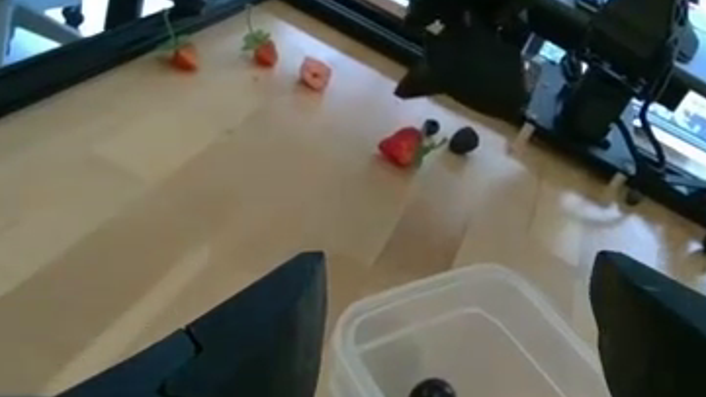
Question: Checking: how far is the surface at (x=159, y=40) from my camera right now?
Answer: 53.2 cm

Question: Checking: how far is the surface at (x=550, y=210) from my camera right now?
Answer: 57.2 cm

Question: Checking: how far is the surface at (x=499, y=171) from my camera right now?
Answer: 59.2 cm

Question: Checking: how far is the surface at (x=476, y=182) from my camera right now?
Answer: 56.1 cm

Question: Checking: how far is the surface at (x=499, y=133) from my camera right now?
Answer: 65.3 cm

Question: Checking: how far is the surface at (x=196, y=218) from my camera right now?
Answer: 40.5 cm

